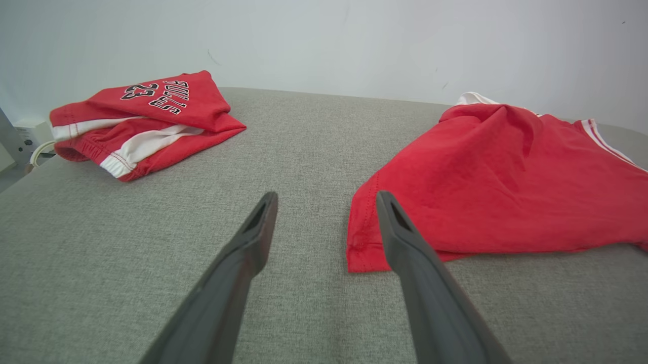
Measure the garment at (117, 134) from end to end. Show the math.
Real size ≈ 17.2 cm
Endpoints: (61, 155), (222, 96)
Size in pixels = √((222 − 61)² + (155 − 96)²) = 171 px
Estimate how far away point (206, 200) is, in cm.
20.3
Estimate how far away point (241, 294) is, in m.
0.07
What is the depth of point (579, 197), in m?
0.22
